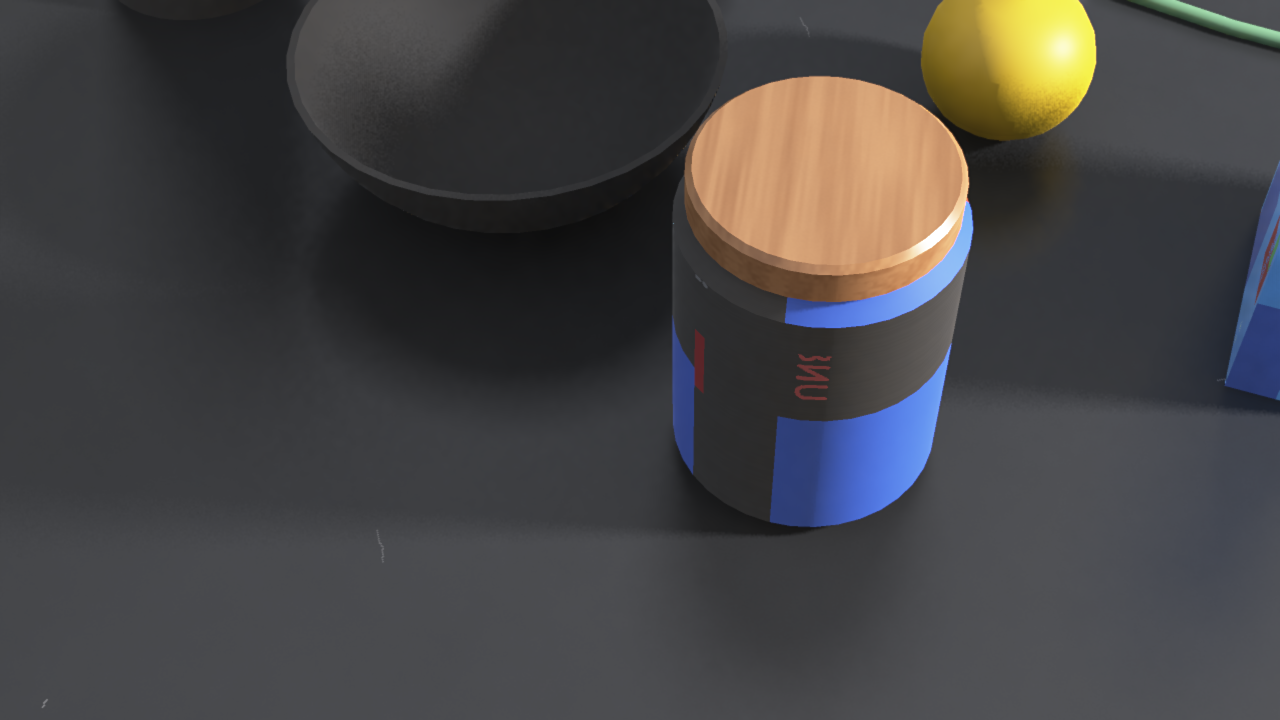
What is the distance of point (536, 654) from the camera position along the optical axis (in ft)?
1.745

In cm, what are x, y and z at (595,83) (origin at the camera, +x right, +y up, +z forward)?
(-1.8, 11.3, 69.3)

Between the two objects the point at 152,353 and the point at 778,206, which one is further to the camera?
the point at 152,353

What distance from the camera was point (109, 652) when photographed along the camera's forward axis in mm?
535

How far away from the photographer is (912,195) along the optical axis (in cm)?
48.1

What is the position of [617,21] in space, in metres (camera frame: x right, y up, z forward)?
(-0.009, 0.138, 0.690)

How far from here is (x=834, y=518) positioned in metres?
0.551

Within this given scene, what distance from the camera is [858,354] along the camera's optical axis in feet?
1.597

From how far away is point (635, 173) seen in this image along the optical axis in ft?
1.955

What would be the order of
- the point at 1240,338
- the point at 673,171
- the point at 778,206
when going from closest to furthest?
the point at 778,206
the point at 1240,338
the point at 673,171

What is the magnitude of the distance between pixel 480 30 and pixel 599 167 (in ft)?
0.281

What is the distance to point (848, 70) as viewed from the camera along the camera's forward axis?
70.5 centimetres

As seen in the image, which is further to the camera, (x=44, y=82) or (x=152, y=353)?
(x=44, y=82)

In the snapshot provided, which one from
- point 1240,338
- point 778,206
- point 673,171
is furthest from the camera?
point 673,171

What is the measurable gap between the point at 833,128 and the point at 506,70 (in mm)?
235

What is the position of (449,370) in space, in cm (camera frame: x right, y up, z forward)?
(-6.8, -0.4, 60.6)

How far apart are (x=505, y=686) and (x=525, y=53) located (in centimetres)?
28.8

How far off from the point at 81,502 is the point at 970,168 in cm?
35.4

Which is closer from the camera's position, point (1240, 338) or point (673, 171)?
point (1240, 338)

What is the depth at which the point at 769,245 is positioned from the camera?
0.470 metres

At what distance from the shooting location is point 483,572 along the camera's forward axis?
1.809 feet

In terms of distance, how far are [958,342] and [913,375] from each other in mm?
108

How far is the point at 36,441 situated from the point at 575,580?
197 millimetres
